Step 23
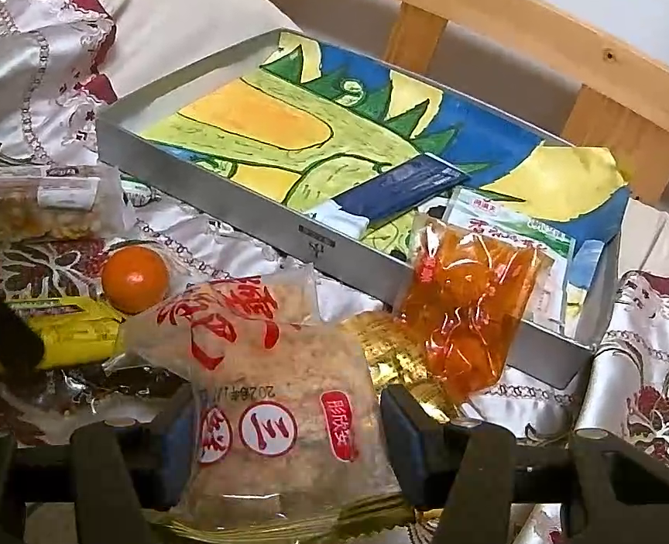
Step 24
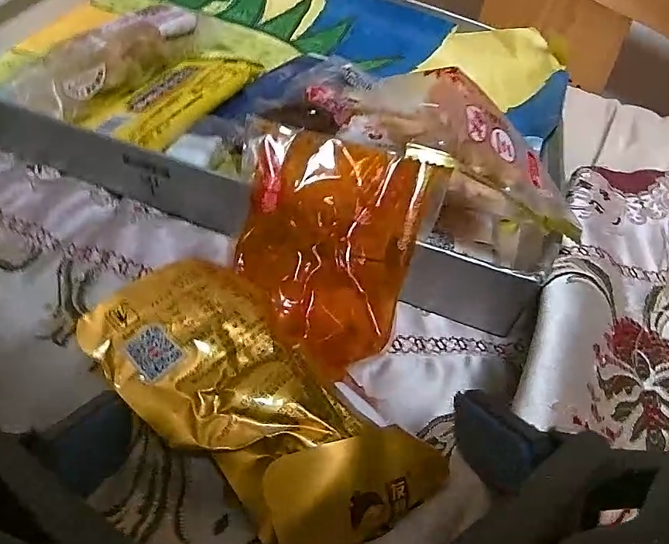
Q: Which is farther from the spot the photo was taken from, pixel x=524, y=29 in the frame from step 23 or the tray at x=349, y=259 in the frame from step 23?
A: pixel x=524, y=29 in the frame from step 23
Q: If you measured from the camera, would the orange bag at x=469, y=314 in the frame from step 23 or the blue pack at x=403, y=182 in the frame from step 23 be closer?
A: the orange bag
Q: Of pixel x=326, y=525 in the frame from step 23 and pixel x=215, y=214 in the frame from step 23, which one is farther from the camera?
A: pixel x=215, y=214 in the frame from step 23
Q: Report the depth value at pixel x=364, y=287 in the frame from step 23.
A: 32.9 cm
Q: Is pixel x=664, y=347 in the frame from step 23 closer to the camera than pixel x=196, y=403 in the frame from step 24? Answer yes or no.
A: no
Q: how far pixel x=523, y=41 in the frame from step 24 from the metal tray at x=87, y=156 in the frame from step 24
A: 29.8 cm
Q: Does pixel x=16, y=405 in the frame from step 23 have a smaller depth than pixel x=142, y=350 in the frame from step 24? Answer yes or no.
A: no
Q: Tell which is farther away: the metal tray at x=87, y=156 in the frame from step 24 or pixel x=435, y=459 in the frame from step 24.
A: the metal tray at x=87, y=156 in the frame from step 24
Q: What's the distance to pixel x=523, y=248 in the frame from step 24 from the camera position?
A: 22.3 cm
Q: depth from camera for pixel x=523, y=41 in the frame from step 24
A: 36.9 cm
